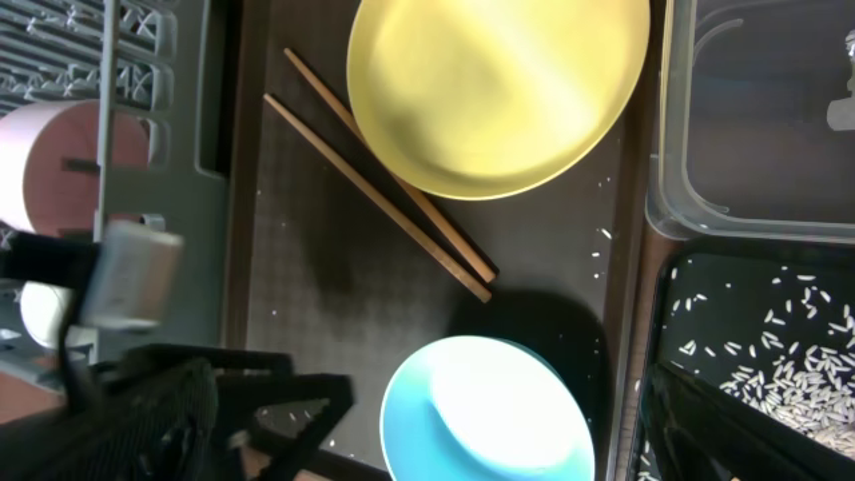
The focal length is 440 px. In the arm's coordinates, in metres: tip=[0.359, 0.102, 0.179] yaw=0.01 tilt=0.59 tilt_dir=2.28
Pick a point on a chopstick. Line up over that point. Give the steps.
Chopstick: pixel (461, 274)
Going straight down, the gripper lands at: (544, 300)
Offset right in the picture ≈ -0.052 m
Offset up in the picture ≈ 0.015 m
Picture right, in the arm's axes = (cos(yaw), sin(yaw)) = (cos(0.01), sin(0.01)) = (1.000, 0.010)
Picture up, in the arm's axes = (-sin(yaw), cos(yaw)) = (-0.010, 1.000)
Move = offset right × picture right + offset up × picture up = -0.052 × (1.000, 0.010) + 0.015 × (-0.010, 1.000) = (-0.052, 0.014) m
Goal = tip + move = (0.359, 0.102) + (-0.052, 0.014) = (0.307, 0.116) m
Length of the move = √((-0.052)² + 0.014²) = 0.054 m
Lined up before the move (within 0.02 m)? 0.054 ≥ 0.02, so no
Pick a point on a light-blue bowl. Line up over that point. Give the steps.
Light-blue bowl: pixel (482, 420)
Going straight down, the gripper lands at: (544, 300)
Offset right in the picture ≈ -0.038 m
Offset up in the picture ≈ -0.079 m
Picture right, in the arm's axes = (cos(yaw), sin(yaw)) = (cos(0.01), sin(0.01)) = (1.000, 0.010)
Picture up, in the arm's axes = (-sin(yaw), cos(yaw)) = (-0.010, 1.000)
Move = offset right × picture right + offset up × picture up = -0.038 × (1.000, 0.010) + (-0.079) × (-0.010, 1.000) = (-0.037, -0.079) m
Goal = tip + move = (0.359, 0.102) + (-0.037, -0.079) = (0.322, 0.023) m
Length of the move = √((-0.037)² + (-0.079)²) = 0.087 m
Lined up before the move (within 0.02 m)? 0.087 ≥ 0.02, so no
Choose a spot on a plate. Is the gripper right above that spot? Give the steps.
Plate: pixel (490, 80)
Going straight down, the gripper lands at: (544, 300)
Offset right in the picture ≈ -0.034 m
Offset up in the picture ≈ 0.138 m
Picture right, in the arm's axes = (cos(yaw), sin(yaw)) = (cos(0.01), sin(0.01)) = (1.000, 0.010)
Picture up, in the arm's axes = (-sin(yaw), cos(yaw)) = (-0.010, 1.000)
Move = offset right × picture right + offset up × picture up = -0.034 × (1.000, 0.010) + 0.138 × (-0.010, 1.000) = (-0.035, 0.138) m
Goal = tip + move = (0.359, 0.102) + (-0.035, 0.138) = (0.324, 0.240) m
Length of the move = √((-0.035)² + 0.138²) = 0.142 m
Lined up (within 0.02 m)? 0.142 ≥ 0.02, so no
